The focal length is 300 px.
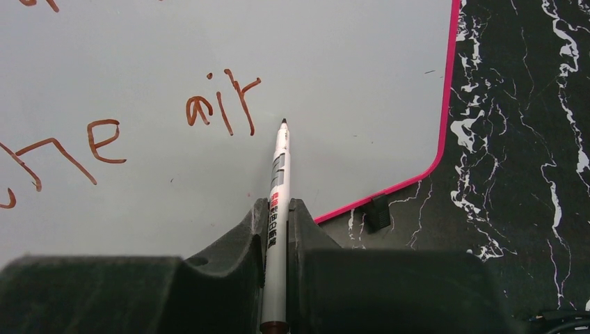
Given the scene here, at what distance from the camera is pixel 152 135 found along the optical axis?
176 mm

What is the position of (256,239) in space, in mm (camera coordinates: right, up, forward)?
(-12, -21, 92)

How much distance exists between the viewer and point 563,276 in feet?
0.878

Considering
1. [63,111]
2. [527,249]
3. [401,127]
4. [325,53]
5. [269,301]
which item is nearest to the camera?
[269,301]

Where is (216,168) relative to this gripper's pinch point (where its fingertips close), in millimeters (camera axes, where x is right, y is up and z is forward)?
(-45, 19, 51)

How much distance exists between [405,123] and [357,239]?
0.111m

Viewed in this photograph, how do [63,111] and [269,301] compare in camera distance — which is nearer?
[269,301]

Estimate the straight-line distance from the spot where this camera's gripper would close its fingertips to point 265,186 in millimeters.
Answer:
72

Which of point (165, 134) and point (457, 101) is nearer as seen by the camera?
point (165, 134)

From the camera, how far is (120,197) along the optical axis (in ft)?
0.616

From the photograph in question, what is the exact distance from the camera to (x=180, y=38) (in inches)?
6.15

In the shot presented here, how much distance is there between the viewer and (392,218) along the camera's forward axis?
0.925ft

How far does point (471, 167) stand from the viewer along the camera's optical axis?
0.305 m

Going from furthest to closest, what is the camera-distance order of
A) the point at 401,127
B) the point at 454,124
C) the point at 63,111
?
the point at 454,124 > the point at 401,127 > the point at 63,111

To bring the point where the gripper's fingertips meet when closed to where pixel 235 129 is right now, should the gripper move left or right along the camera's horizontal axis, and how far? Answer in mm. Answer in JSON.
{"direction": "left", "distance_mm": 30}

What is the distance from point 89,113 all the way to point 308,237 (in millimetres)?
142

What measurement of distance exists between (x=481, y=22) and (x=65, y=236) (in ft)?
1.614

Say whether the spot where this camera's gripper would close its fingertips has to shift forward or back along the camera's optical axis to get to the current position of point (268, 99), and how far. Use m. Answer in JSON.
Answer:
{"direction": "forward", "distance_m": 0.039}

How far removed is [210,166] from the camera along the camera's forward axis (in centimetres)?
19.8

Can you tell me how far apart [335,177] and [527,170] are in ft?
0.720

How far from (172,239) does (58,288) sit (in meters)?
0.196

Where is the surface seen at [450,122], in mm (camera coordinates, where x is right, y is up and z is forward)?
(168, 51, 325)

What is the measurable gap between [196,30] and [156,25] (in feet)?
0.062

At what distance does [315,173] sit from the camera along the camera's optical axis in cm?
22.8

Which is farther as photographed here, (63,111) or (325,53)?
(325,53)

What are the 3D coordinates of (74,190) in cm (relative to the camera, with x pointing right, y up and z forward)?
(-13.1, -1.2, 17.6)

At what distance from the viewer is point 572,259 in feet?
0.899
